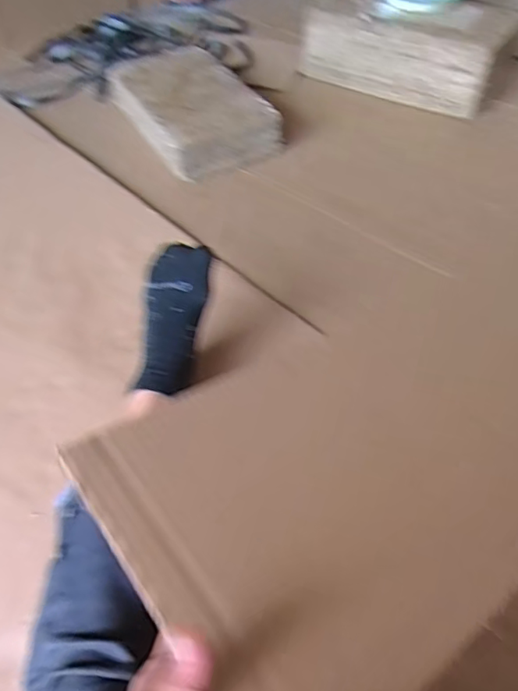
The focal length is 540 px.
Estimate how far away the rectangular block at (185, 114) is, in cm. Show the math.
Endpoints: (151, 55), (244, 167)
Physical span ≈ 29.6 cm
Span in pixels = √((244 - 151)² + (167 - 55)²) = 146 px
Distance from the camera = focal length × physical span / span in pixels = 540 × 29.6 / 146 = 109.5 cm
